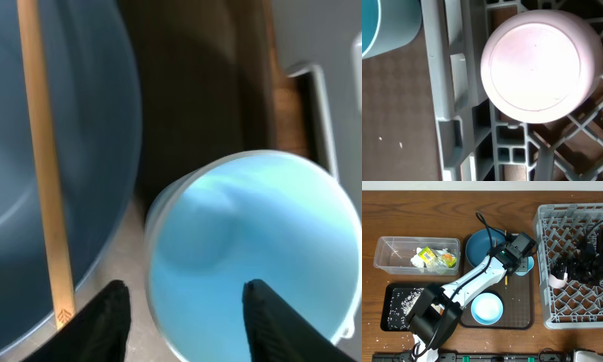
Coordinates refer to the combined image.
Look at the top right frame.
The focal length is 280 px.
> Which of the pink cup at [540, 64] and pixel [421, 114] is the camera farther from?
pixel [421, 114]
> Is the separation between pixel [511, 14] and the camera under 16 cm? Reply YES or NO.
NO
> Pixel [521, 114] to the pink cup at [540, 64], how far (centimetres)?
about 2.7 cm
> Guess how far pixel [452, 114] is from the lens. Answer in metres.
about 0.170 m
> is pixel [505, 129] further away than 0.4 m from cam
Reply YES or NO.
NO
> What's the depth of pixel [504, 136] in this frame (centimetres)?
about 25.3 cm
